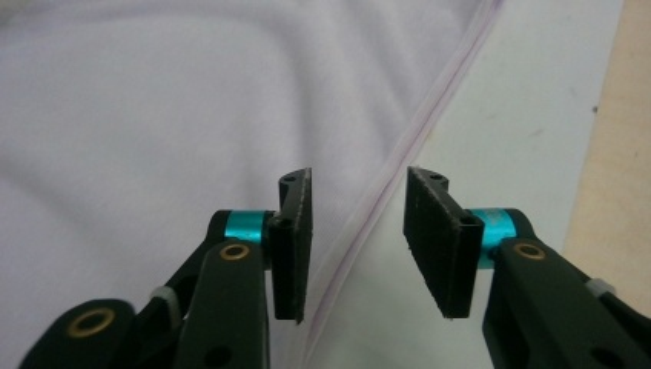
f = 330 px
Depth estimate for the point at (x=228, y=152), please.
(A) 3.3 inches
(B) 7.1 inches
B
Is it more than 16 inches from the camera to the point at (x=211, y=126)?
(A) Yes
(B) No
B
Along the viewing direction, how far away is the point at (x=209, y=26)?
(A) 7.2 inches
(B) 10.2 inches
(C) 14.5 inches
B
